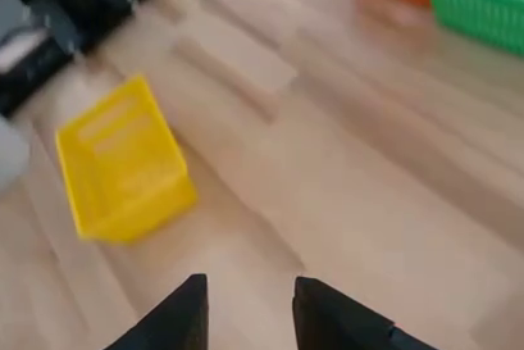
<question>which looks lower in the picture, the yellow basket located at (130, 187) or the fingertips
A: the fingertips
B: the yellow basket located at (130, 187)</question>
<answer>A</answer>
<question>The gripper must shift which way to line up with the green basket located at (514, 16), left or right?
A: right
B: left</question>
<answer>A</answer>
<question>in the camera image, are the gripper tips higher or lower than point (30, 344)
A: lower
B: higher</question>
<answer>B</answer>
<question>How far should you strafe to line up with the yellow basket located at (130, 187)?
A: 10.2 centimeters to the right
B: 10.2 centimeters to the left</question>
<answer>B</answer>
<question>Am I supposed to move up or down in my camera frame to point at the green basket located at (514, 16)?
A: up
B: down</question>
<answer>A</answer>
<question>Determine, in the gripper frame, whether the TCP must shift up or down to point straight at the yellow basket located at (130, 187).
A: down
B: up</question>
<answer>A</answer>
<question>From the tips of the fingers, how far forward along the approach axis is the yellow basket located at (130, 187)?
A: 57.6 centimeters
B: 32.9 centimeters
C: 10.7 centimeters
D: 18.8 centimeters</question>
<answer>B</answer>
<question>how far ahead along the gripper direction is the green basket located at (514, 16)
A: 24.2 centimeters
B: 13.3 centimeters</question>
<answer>A</answer>
